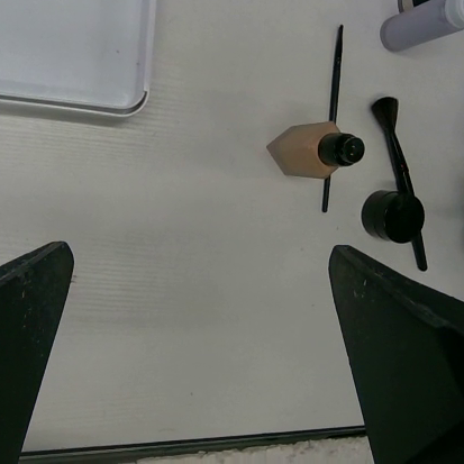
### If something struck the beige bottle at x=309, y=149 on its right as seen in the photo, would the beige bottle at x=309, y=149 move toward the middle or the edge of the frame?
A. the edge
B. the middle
B. the middle

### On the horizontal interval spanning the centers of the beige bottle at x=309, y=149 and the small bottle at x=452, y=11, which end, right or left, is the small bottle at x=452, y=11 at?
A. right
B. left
A. right

